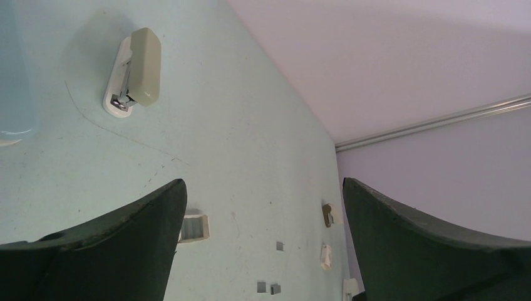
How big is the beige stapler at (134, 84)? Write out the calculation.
Real span ≈ 10.1 cm
Endpoints: (125, 116), (151, 31)
Apparent span = √((151 − 125)² + (116 − 31)²) = 89 px
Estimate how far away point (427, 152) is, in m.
0.921
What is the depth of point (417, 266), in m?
0.076
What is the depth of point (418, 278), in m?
0.075
